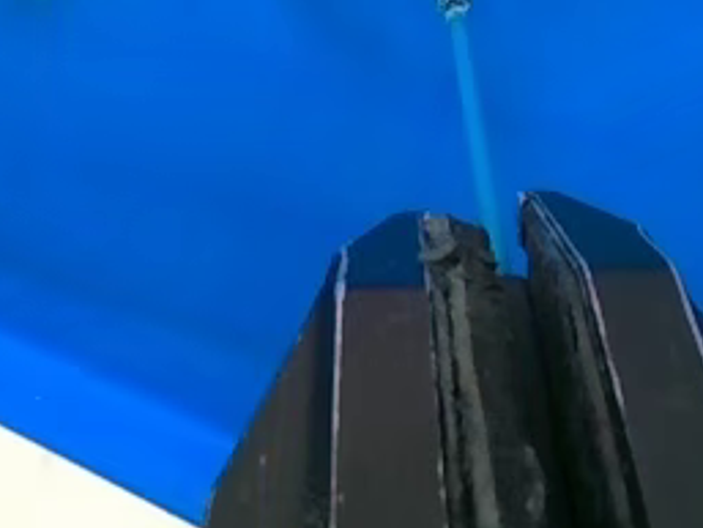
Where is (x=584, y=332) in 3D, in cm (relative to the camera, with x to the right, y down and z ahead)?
(1.5, 0.4, 7.0)

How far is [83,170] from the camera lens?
0.213m

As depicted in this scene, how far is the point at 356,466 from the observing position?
0.063m

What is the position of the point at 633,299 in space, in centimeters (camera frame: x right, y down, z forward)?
(1.9, 0.2, 7.1)

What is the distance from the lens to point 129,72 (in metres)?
0.211

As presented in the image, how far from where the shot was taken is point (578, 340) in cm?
7.1

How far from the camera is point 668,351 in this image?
6.7 cm

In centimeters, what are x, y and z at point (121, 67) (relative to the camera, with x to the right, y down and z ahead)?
(-4.5, -3.9, 21.3)

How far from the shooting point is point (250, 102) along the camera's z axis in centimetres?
19.4

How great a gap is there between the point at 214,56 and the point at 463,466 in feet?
0.488

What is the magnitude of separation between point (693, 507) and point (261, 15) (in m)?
0.154

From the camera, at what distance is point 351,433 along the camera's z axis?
65mm

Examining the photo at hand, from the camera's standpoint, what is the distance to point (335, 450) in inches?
2.53

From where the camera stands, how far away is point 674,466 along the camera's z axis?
0.201ft
